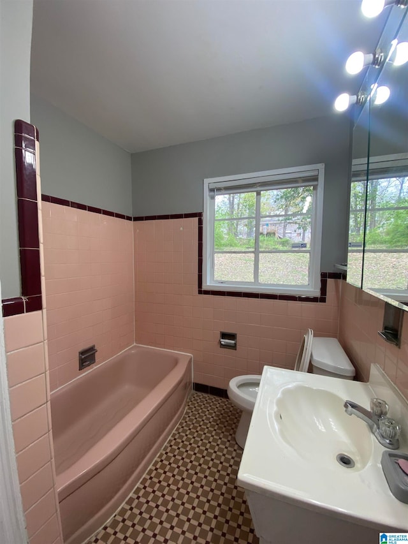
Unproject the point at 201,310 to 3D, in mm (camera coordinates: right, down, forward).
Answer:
(-29, 396, 2119)

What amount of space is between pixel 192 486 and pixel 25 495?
0.95 m

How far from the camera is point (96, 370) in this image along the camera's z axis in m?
1.90

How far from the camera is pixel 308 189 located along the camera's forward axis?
71.4 inches

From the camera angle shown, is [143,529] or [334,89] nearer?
[143,529]

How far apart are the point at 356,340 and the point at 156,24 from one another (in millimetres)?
2032

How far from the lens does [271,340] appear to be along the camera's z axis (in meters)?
1.90

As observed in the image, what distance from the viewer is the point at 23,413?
72 cm

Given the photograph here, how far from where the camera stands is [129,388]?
215 centimetres

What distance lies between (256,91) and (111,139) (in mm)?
1392

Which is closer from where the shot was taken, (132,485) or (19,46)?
(19,46)

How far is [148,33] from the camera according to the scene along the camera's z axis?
106cm

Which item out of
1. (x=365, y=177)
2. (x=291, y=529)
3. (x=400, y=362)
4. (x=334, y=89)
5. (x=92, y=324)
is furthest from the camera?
(x=92, y=324)

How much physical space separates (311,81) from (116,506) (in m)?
2.80

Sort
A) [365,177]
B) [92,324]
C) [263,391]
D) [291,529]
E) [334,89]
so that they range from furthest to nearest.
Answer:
[92,324]
[334,89]
[365,177]
[263,391]
[291,529]

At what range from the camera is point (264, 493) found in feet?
1.82

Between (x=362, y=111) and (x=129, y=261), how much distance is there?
2248 millimetres

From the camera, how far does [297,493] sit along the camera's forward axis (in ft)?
1.77

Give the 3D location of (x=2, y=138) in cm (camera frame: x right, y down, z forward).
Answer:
(-63, -42, 65)

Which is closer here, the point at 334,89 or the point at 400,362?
the point at 400,362

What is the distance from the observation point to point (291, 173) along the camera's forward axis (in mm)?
1782

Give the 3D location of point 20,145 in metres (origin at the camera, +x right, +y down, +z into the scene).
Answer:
(-0.60, -0.42, 0.68)

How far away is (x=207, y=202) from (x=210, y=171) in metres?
0.30
